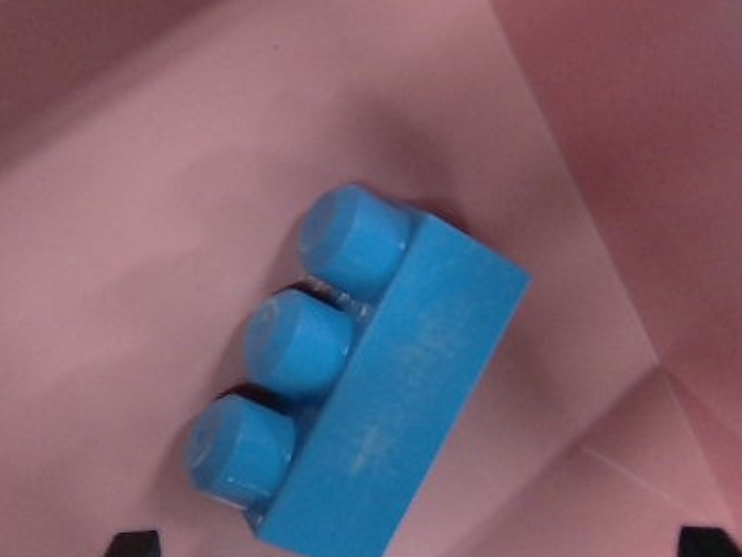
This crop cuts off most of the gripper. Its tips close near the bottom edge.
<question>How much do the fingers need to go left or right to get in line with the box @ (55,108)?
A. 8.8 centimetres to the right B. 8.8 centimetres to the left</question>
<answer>B. 8.8 centimetres to the left</answer>
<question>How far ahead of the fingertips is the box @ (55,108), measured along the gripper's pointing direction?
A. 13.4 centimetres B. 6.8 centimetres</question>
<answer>B. 6.8 centimetres</answer>
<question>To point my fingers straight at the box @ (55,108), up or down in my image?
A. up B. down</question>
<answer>A. up</answer>
